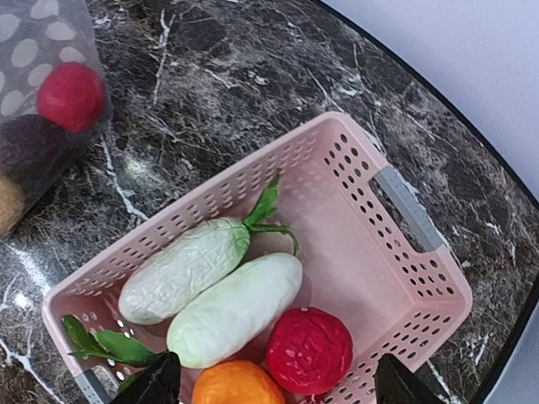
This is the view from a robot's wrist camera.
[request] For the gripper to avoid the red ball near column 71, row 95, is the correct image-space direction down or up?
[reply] down
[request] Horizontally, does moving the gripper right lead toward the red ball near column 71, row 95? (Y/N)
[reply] N
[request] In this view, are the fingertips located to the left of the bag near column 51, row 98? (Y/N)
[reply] N
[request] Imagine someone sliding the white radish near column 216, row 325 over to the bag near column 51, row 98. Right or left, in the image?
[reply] left
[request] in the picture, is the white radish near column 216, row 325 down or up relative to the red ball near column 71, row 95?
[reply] down
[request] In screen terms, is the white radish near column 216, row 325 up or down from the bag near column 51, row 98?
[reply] down
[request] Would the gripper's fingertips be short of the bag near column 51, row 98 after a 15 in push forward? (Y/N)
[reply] N
